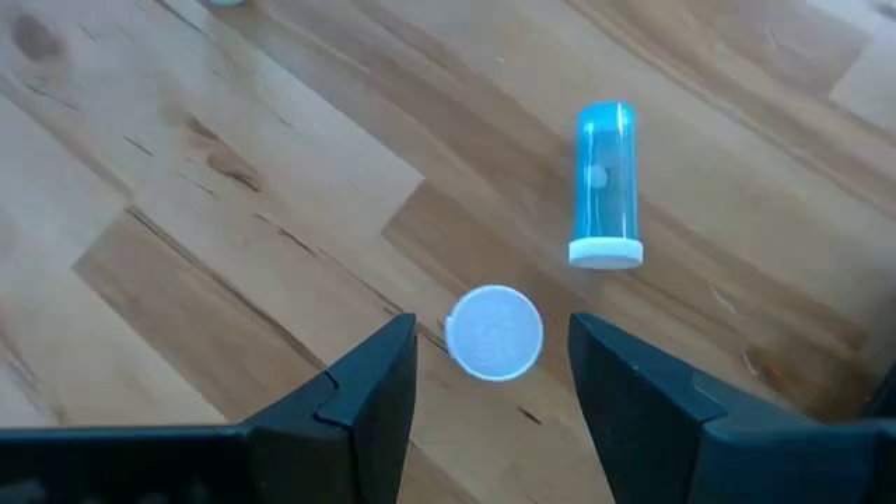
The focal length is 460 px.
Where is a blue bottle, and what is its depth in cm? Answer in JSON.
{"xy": [606, 185], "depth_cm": 17.0}
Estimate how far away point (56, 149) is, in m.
0.22
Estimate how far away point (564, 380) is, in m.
0.18
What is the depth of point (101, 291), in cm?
20.4
